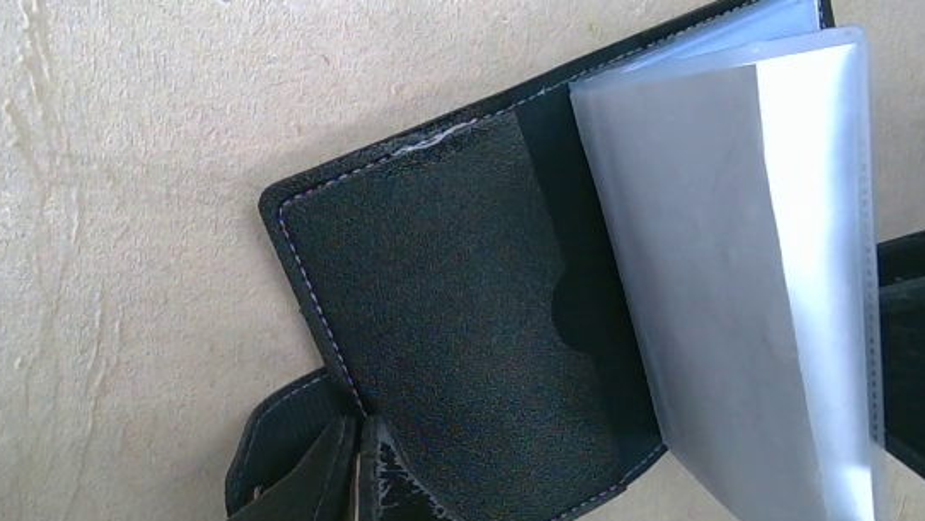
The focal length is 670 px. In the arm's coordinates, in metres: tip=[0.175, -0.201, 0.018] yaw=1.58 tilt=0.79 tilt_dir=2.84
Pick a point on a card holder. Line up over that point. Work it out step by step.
Card holder: pixel (446, 255)
Spot straight below the gripper: (353, 426)
Error right in the image ≈ 0.020 m
Error up in the image ≈ 0.040 m
Image right, in the arm's axes = (cos(yaw), sin(yaw)) = (cos(1.58), sin(1.58)) = (-0.009, 1.000)
Image up, in the arm's axes = (-sin(yaw), cos(yaw)) = (-1.000, -0.009)
Move = error right × image right + error up × image up = 0.020 × (-0.009, 1.000) + 0.040 × (-1.000, -0.009) = (-0.040, 0.020) m
Target = tip + move = (0.175, -0.201) + (-0.040, 0.020) = (0.135, -0.181) m
Distance to move = √((-0.040)² + 0.020²) = 0.045 m
Lined up before moving (within 0.02 m)? 0.045 ≥ 0.02, so no
